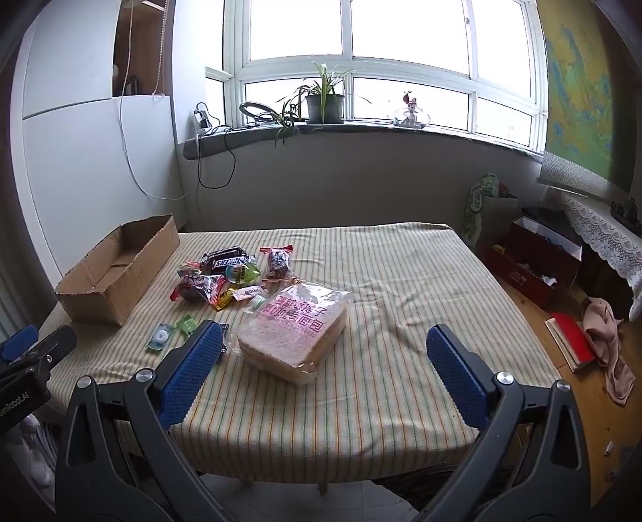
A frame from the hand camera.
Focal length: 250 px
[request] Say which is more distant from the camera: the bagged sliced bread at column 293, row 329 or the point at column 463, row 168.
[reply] the point at column 463, row 168
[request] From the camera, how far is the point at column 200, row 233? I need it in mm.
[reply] 502 mm
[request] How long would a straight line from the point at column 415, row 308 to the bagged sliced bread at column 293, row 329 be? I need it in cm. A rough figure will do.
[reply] 16 cm
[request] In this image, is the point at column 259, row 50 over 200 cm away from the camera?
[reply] no
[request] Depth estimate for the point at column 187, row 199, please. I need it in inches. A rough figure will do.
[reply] 34 in
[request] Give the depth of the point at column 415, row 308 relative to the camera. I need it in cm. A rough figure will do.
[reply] 30 cm
